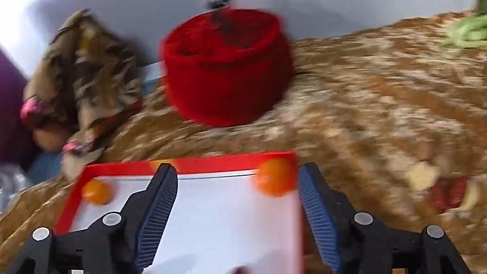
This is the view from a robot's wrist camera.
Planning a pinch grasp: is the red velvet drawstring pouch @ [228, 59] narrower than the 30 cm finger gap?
Yes.
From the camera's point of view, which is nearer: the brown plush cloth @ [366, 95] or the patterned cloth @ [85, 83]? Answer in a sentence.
The brown plush cloth sits closer.
